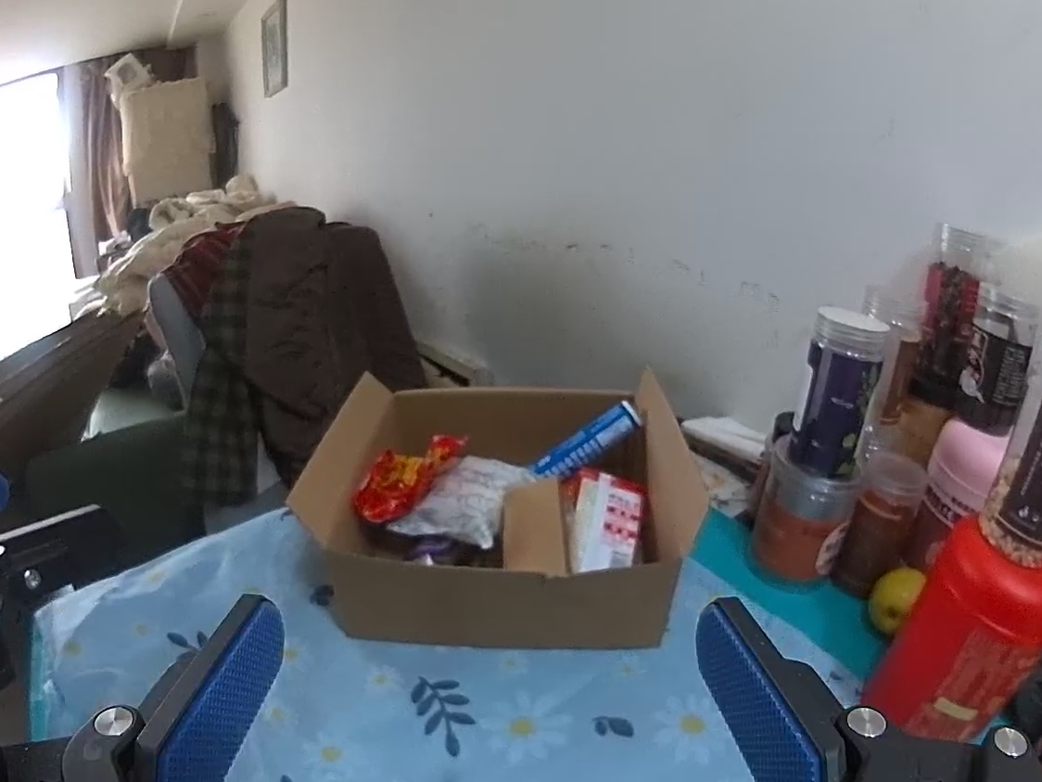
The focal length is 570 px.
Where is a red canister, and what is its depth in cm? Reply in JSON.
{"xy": [917, 683], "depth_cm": 24.9}
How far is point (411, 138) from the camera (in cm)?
109.9
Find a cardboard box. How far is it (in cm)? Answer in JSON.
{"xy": [526, 603], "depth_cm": 35.3}
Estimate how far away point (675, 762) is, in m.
0.293
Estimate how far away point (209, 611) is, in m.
0.396
